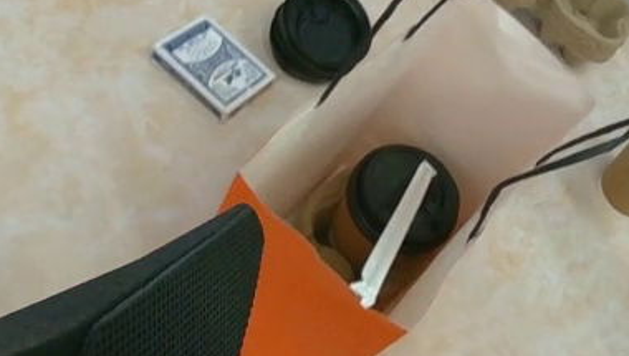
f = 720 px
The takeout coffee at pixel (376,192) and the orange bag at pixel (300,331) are 6.0 in apart.
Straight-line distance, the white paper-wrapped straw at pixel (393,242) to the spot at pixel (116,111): 12.9 in.
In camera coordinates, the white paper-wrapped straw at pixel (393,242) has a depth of 16.1 in.
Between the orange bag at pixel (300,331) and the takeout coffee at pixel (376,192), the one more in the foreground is the orange bag.
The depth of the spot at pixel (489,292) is 26.0 in.
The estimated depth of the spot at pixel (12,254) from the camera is 22.7 in.
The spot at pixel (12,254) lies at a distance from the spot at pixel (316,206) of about 8.6 in.
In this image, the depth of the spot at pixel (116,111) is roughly 25.4 in.
